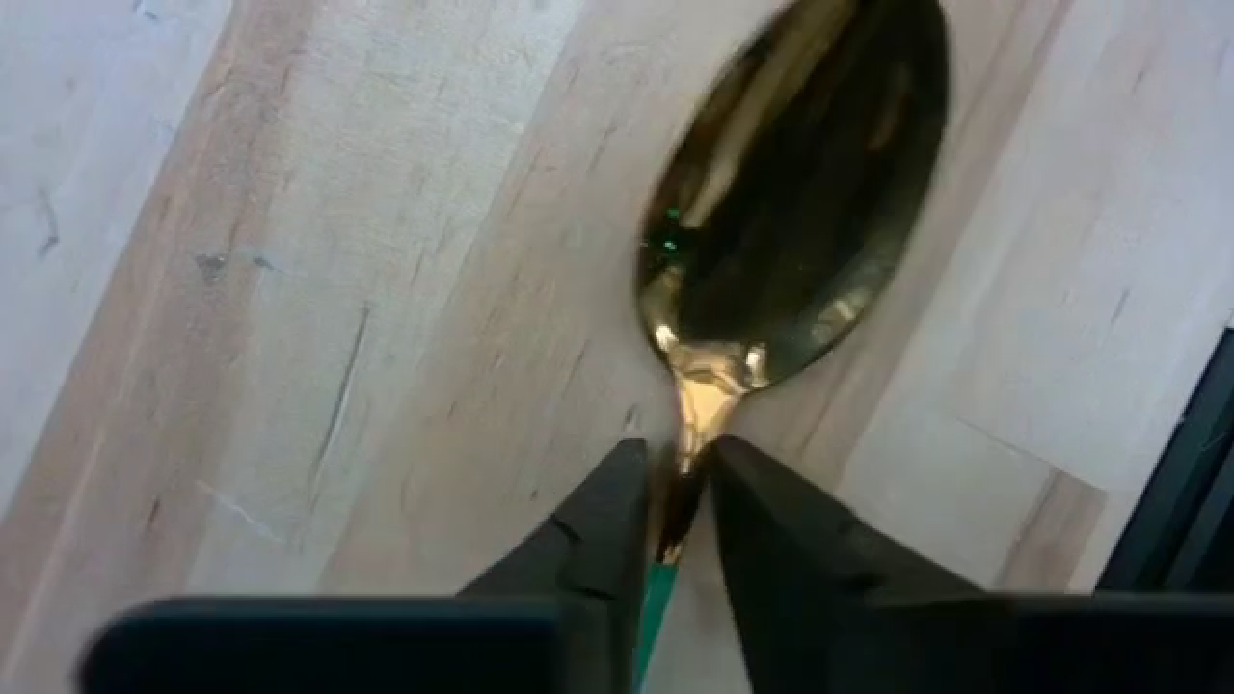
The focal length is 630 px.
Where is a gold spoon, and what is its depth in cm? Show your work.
Pixel: (801, 184)
Opposite edges: (653, 199), (860, 318)
Size in the image = √((860 − 653)² + (318 − 199)²) = 239 px
Actual size ≈ 3.9 cm
Distance from the camera = focal length × actual size ÷ size in the image = 630 × 3.9 ÷ 239 = 10.3 cm
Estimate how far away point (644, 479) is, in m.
0.09
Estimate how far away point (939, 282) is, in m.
0.11
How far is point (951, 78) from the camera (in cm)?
10.3
